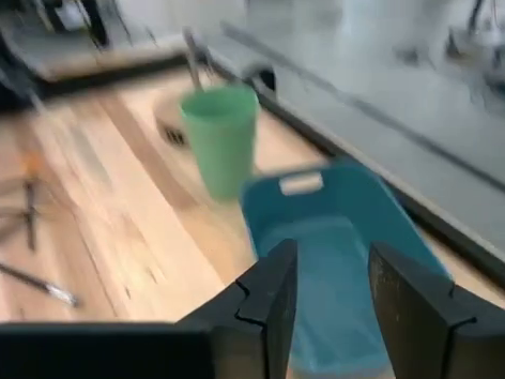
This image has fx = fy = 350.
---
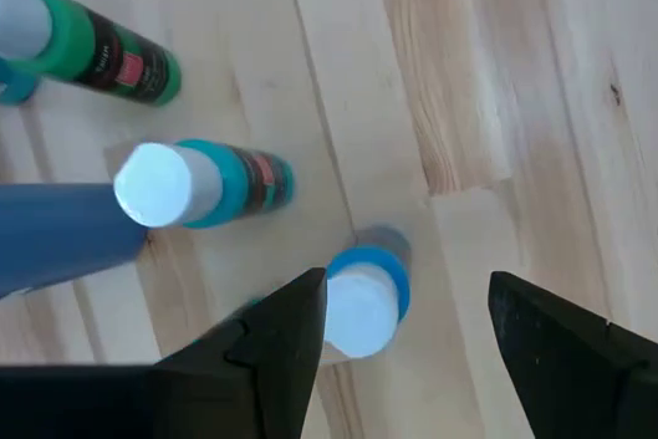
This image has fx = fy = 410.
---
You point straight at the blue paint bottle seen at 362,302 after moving 1.4 centimetres to the left and 1.2 centimetres down.
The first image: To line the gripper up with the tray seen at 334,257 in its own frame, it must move 14.3 centimetres down.
